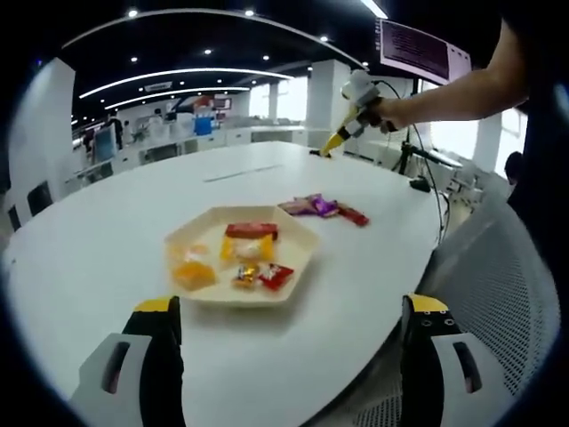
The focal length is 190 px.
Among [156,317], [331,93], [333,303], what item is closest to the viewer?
[156,317]

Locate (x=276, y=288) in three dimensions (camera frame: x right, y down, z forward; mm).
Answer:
(-15, 79, 199)

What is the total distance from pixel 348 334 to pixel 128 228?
441 millimetres

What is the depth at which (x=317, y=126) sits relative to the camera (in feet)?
13.338

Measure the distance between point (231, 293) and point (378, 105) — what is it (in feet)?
1.397

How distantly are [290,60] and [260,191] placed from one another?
537.8 cm

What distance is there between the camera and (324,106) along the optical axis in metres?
3.734

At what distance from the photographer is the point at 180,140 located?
6.306 feet

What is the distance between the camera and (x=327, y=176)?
0.616 meters

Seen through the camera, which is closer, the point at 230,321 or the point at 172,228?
the point at 230,321

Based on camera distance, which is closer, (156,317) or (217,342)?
(156,317)

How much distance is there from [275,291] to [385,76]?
5.536 m

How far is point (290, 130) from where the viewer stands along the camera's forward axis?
3012 mm

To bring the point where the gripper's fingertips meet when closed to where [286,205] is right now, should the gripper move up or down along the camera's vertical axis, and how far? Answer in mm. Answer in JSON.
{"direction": "up", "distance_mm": 73}

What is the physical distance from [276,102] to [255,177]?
610.6 centimetres

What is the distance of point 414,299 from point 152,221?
0.443m

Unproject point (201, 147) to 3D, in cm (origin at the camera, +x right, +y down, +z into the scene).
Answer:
(-113.8, -90.1, 210.1)

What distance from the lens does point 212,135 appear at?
84.34 inches

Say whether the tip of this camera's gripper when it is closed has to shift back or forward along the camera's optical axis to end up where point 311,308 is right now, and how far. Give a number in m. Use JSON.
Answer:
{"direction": "forward", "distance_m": 0.069}

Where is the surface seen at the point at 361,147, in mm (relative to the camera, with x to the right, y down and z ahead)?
(1868, -1838, 4430)

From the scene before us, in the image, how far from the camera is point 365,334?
0.524 ft

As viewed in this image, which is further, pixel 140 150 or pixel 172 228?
pixel 140 150

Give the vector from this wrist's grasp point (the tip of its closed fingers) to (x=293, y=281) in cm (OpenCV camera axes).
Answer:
(0.7, 2.2, 8.0)

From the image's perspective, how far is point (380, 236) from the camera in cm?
32.2

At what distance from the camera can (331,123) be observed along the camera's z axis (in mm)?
3783

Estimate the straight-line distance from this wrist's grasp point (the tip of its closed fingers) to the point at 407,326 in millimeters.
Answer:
83

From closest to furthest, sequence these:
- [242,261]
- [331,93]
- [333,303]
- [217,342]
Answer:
[217,342] < [333,303] < [242,261] < [331,93]
